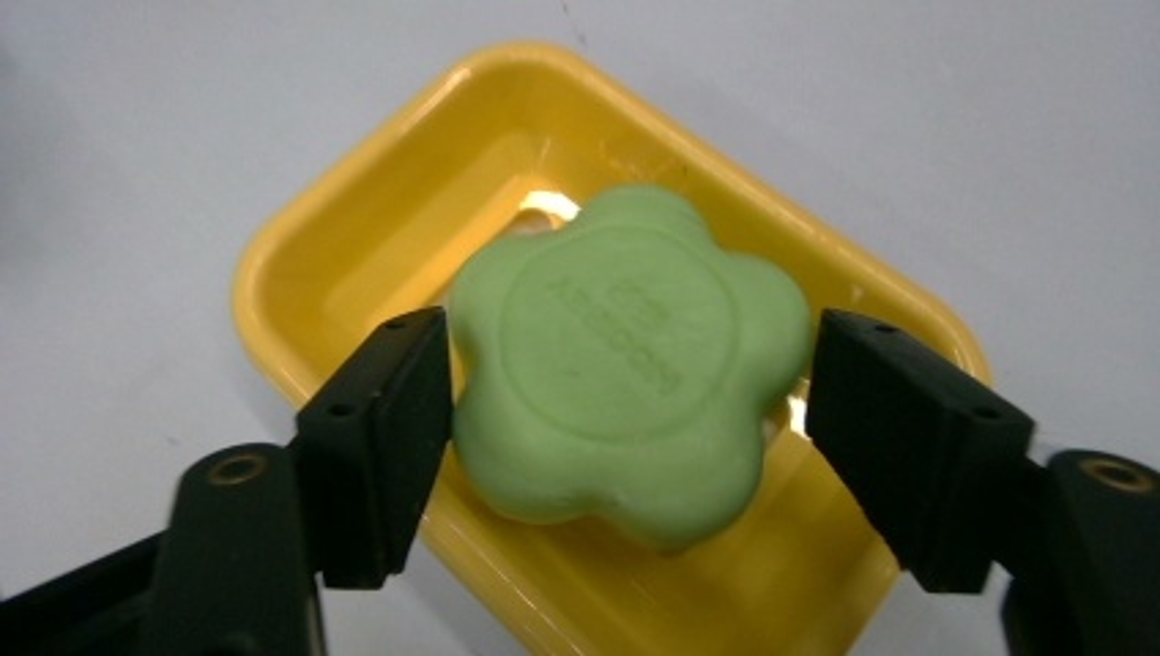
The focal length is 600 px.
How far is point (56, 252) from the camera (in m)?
0.159
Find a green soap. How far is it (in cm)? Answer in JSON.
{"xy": [622, 370], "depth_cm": 9.6}
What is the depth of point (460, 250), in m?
0.146
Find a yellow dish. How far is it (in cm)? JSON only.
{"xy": [340, 247], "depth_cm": 12.9}
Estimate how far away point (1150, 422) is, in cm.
13.5
